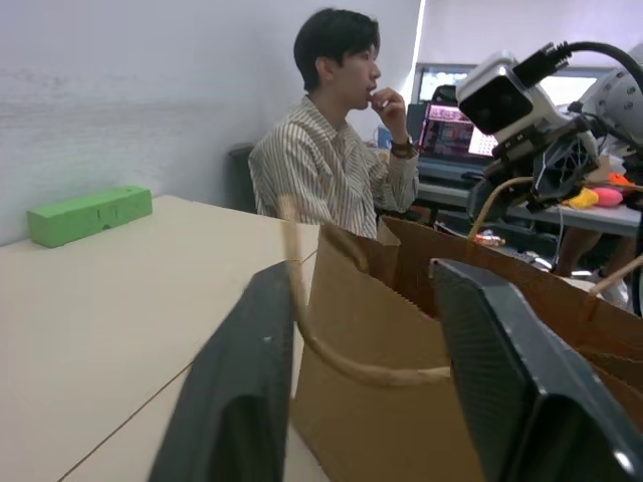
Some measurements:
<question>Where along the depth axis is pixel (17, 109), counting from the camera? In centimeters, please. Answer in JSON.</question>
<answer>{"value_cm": 59.8}</answer>
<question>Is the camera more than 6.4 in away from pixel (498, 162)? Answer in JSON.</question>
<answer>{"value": true}</answer>
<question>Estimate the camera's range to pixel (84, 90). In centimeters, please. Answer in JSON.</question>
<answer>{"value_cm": 68.8}</answer>
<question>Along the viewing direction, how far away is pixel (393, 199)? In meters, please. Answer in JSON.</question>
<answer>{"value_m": 1.149}</answer>
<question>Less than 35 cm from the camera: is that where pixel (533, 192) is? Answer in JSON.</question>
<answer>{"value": true}</answer>
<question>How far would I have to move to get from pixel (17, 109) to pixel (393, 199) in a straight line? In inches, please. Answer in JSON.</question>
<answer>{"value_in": 34.4}</answer>
